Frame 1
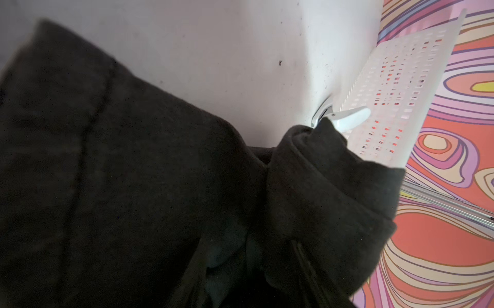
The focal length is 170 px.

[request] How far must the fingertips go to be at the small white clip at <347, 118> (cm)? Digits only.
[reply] 19.3
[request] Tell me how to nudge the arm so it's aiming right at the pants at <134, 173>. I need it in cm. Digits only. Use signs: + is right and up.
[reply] [-4.7, 4.8]
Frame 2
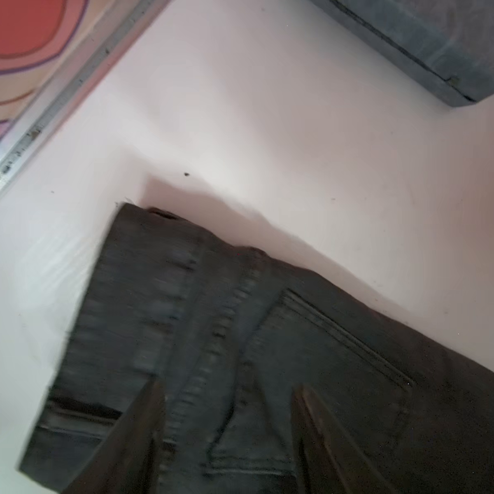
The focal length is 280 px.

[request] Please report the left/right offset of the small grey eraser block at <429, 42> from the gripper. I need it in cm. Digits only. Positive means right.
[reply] 11.9
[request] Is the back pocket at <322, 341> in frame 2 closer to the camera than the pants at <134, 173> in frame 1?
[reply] No.
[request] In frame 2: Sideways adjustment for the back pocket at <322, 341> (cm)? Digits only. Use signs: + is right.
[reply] 6.7
